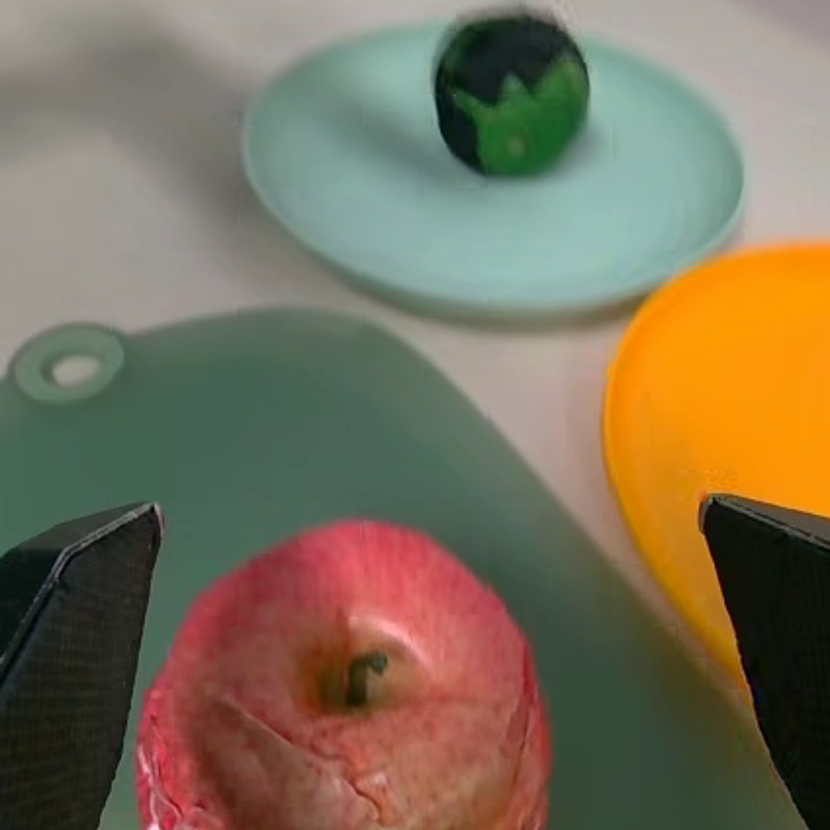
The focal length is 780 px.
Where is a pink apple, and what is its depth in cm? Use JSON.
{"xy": [343, 752], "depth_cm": 11.9}
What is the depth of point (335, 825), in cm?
11.5
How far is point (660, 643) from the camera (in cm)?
19.8
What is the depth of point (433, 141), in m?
0.332
